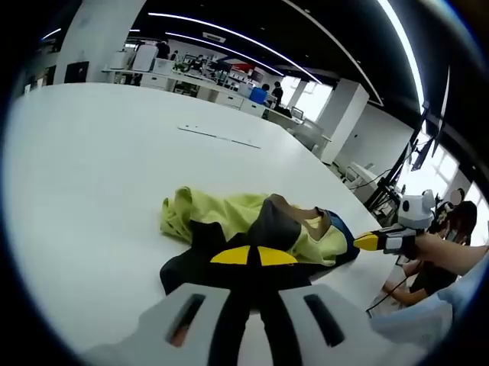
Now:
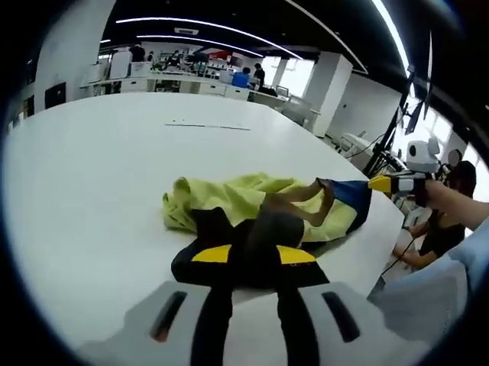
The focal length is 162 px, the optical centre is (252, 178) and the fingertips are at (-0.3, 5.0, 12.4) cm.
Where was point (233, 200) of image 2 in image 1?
[231, 217]
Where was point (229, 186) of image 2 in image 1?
[230, 203]
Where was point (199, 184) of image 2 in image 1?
[201, 197]
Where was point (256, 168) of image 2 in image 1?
[259, 188]
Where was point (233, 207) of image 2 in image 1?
[230, 224]
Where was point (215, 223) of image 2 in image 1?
[211, 237]
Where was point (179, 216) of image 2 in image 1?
[176, 223]
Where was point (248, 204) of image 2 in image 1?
[246, 224]
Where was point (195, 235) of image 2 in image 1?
[189, 245]
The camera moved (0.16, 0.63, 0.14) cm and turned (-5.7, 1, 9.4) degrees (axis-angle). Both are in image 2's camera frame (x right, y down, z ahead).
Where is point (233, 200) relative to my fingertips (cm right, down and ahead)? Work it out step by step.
In image 1: (231, 217)
Lens distortion: small
Without the rotation = (231, 217) rotated by (5.7, -1, -9.4) degrees = (234, 203)
Disparity in y = 203 − 200 = 3 px, too small to triangulate
Depth by eye ≈ 19.4 cm
Right of the camera = (x − centre x) × depth / focal length = (233 − 252) × 19.4 / 162 = -2.3 cm
Down from the camera = (y − centre y) × depth / focal length = (200 − 178) × 19.4 / 162 = 2.6 cm
From the fingertips = (right, down, depth) − fingertips = (-2.3, 2.6, 19.4) − (-0.3, 5.0, 12.4) = (-2.0, -2.4, 7.0) cm
Would closing now pinch that exact spot? no
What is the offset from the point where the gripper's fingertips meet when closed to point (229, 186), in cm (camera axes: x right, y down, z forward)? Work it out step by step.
In image 1: (230, 203)
Lens distortion: small
Without the rotation = (230, 203) rotated by (5.7, -1, -9.4) degrees = (230, 190)
Disparity in y = 190 − 186 = 4 px, too small to triangulate
Depth by eye ≈ 19.6 cm
Right of the camera = (x − centre x) × depth / focal length = (229 − 252) × 19.6 / 162 = -2.8 cm
Down from the camera = (y − centre y) × depth / focal length = (186 − 178) × 19.6 / 162 = 1.0 cm
From the fingertips = (right, down, depth) − fingertips = (-2.8, 1.0, 19.6) − (-0.3, 5.0, 12.4) = (-2.5, -4.0, 7.2) cm
Would closing now pinch that exact spot? no
